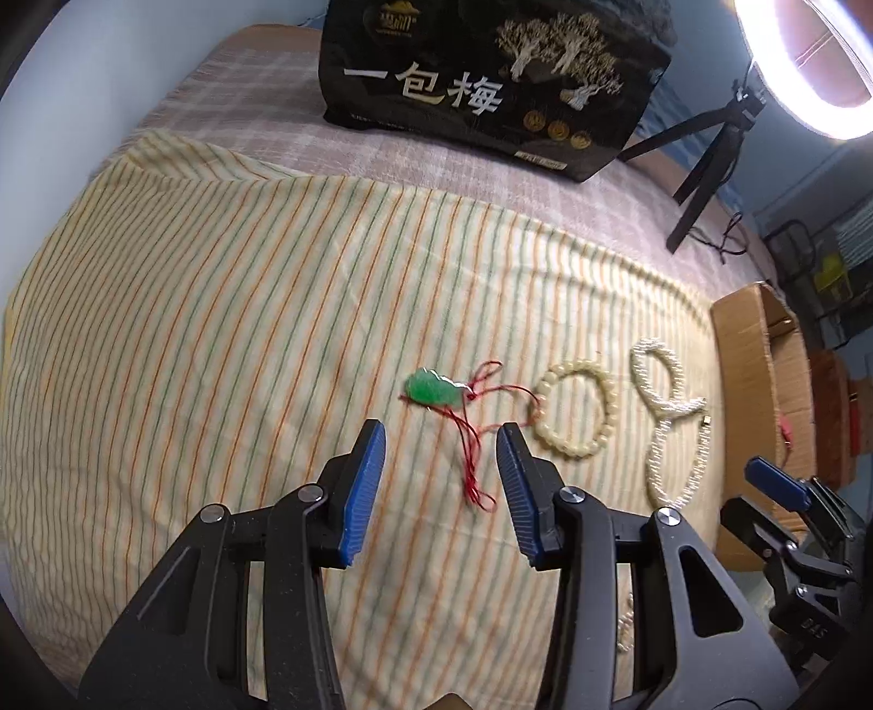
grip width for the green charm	1.6cm
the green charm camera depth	16.1cm
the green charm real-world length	2.9cm
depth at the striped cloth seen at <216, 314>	14.2cm
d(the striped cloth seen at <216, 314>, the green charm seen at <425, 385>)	11.2cm
